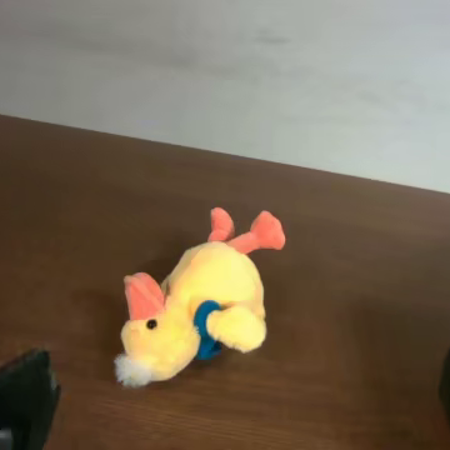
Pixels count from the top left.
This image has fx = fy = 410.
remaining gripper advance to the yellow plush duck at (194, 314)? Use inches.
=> Looks like 5.7 in.
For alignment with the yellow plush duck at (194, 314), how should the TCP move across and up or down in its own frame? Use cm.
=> You'd move 3.9 cm to the left and 9.9 cm down.
